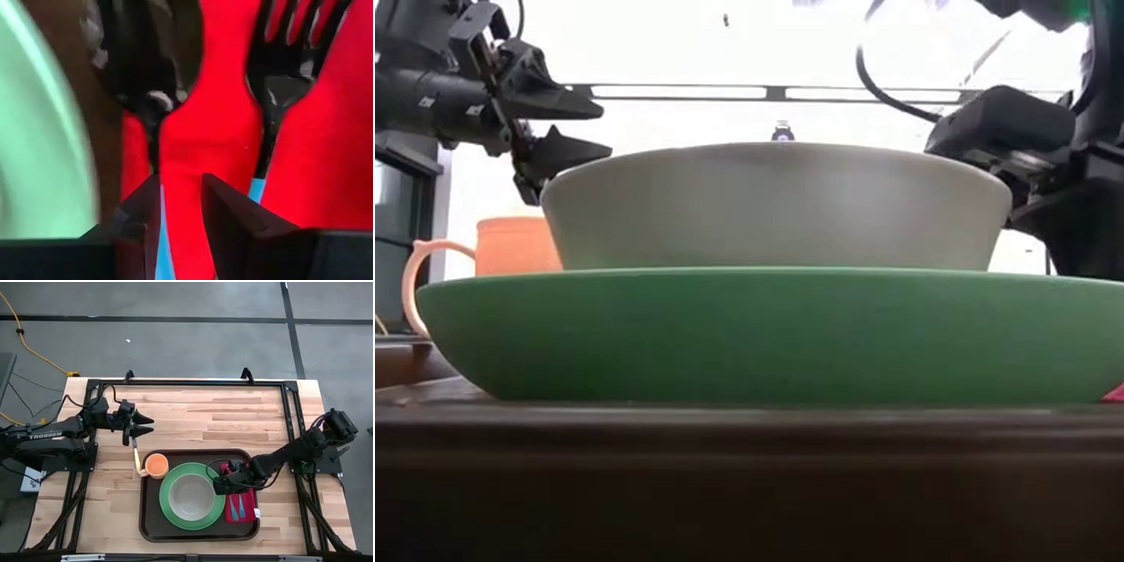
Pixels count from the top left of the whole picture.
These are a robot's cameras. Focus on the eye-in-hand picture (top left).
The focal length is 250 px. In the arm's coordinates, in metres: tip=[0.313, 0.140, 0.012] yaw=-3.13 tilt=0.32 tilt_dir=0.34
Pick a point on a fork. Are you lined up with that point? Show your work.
Fork: pixel (283, 54)
Going straight down, the gripper lands at: (185, 167)
Error right in the picture ≈ 0.033 m
Error up in the picture ≈ 0.053 m
Picture right, in the arm's axes = (cos(yaw), sin(yaw)) = (cos(-3.13), sin(-3.13)) = (-1.000, -0.012)
Picture up, in the arm's axes = (-sin(yaw), cos(yaw)) = (0.012, -1.000)
Move = error right × picture right + error up × picture up = 0.033 × (-1.000, -0.012) + 0.053 × (0.012, -1.000) = (-0.032, -0.053) m
New position = tip + move = (0.313, 0.140) + (-0.032, -0.053) = (0.281, 0.087) m
Length of the move = √((-0.032)² + (-0.053)²) = 0.062 m
Lined up (within 0.02 m)? 0.062 ≥ 0.02, so no
